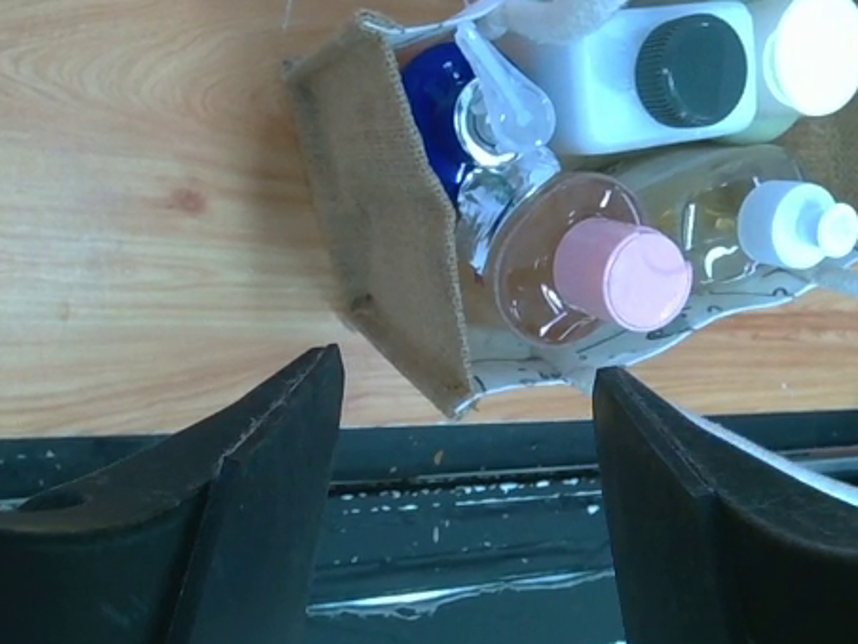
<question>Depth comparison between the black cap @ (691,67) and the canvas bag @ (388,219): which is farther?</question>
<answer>canvas bag</answer>
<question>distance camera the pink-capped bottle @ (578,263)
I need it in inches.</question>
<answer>8.7</answer>
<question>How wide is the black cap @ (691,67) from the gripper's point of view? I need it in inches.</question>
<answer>1.4</answer>
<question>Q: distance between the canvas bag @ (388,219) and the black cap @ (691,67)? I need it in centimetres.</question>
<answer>12.4</answer>
